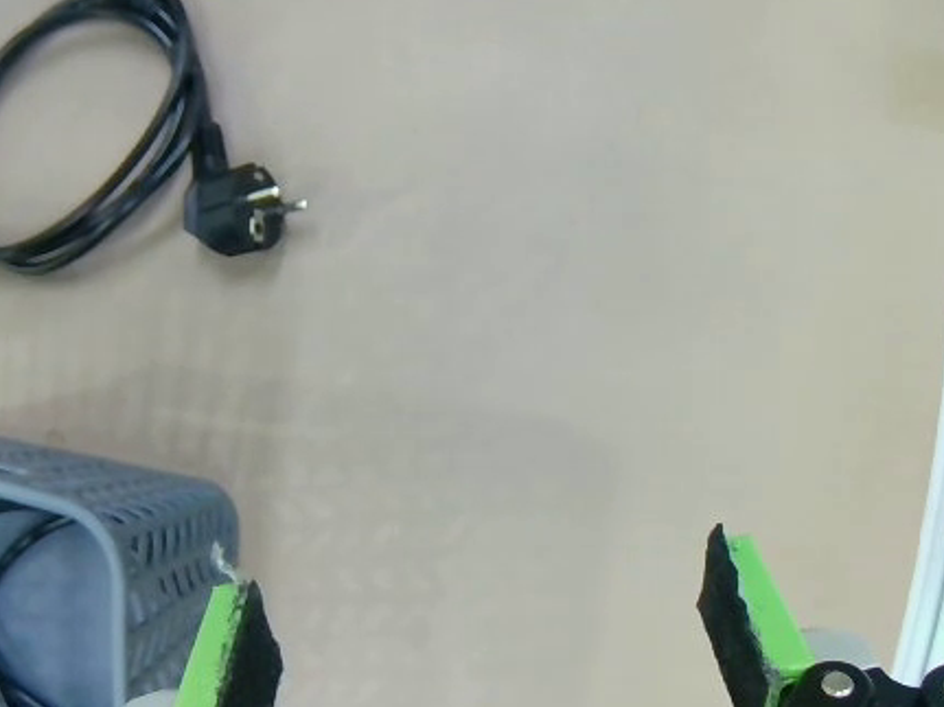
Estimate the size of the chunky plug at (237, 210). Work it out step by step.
Real size ≈ 3.8 cm
Opposite edges: (210, 245), (267, 173)
Size in pixels = sqrt((267 - 210)^2 + (245 - 173)^2) = 92 px
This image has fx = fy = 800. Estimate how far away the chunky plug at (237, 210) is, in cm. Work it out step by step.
Depth = focal length * real size / size in pixels = 800 * 3.8 / 92 = 33.0 cm
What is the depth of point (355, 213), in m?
0.336
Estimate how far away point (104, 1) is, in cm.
32.4
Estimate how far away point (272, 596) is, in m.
0.338
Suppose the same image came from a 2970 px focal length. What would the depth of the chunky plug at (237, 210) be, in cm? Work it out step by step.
Depth = focal length * real size / size in pixels = 2970 * 3.8 / 92 = 122.7 cm
